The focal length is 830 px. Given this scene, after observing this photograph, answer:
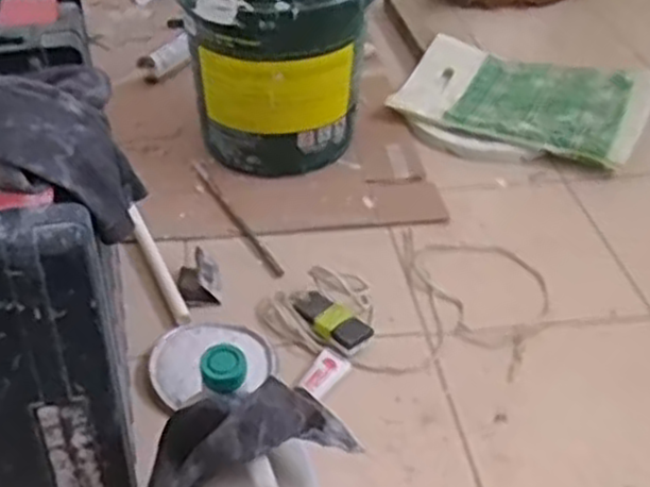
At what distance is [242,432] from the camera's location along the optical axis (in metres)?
0.631

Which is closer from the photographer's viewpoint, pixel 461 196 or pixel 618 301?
pixel 618 301

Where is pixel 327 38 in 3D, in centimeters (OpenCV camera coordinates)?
(0.4, -30.8, 124.4)

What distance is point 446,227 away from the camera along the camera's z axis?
1289 mm

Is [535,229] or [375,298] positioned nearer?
[375,298]

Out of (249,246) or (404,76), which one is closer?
(249,246)

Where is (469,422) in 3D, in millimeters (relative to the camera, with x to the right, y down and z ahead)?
(171, 212, 1004)

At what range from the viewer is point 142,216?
1.265 m

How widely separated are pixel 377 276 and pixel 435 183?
27.8 centimetres

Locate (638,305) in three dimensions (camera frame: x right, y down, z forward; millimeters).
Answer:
(435, 86, 1193)

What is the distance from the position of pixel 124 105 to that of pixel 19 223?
93.4cm

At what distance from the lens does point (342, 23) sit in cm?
123.1

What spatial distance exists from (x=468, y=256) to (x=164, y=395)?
498 millimetres

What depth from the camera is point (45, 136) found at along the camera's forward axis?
0.656 meters

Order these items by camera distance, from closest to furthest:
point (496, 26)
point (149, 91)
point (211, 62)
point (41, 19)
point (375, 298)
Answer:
point (41, 19) < point (375, 298) < point (211, 62) < point (149, 91) < point (496, 26)

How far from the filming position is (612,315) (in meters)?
1.180

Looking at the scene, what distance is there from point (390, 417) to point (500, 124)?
0.673m

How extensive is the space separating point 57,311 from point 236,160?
0.747 metres

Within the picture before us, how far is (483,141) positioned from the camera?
1464mm

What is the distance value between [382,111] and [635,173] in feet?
1.440

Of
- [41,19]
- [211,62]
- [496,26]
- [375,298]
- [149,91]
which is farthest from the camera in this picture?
[496,26]

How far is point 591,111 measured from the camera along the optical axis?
151.4cm

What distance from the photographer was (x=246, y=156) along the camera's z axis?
4.435 feet
